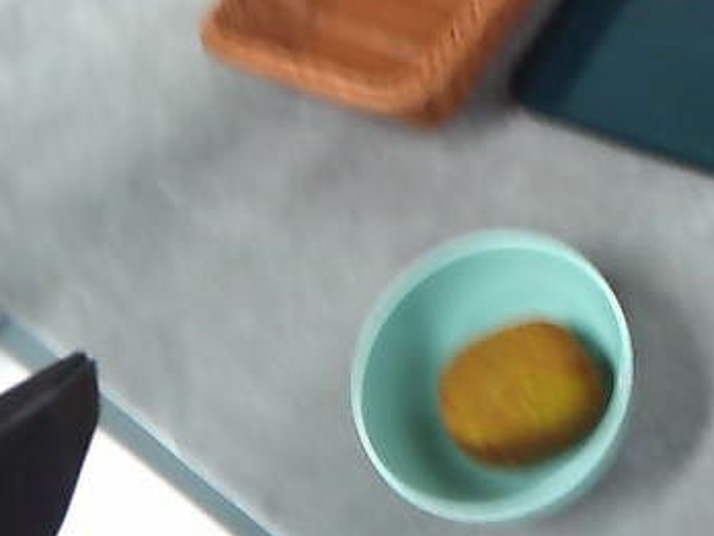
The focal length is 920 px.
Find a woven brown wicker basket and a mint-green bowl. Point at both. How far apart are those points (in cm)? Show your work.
Woven brown wicker basket: at (368, 17), depth ~ 61.0 cm
Mint-green bowl: at (487, 282), depth ~ 42.9 cm
Gap across the image ~ 16.5 cm
Depth gap = 61.0 - 42.9 = 18.1 cm
Distance = sqrt(gap across the image**2 + depth gap**2) = sqrt(16.5**2 + 18.1**2) = 24.5 cm
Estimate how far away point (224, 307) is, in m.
0.52
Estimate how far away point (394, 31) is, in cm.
59.2
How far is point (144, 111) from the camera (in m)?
0.65
